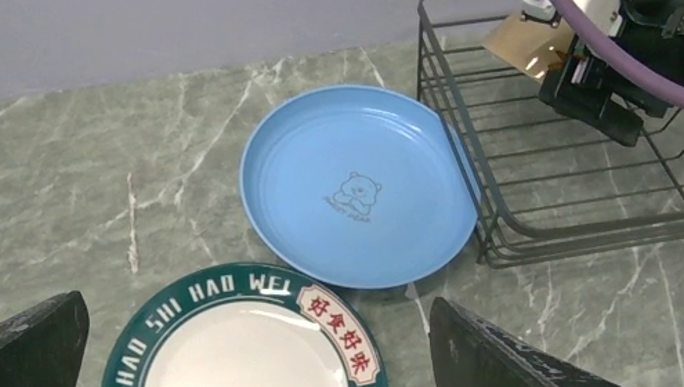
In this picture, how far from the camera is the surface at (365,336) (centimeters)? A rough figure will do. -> 43 centimeters
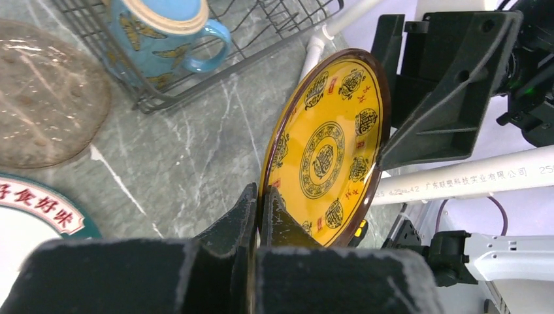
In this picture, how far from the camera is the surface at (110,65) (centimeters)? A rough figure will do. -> 31 centimeters
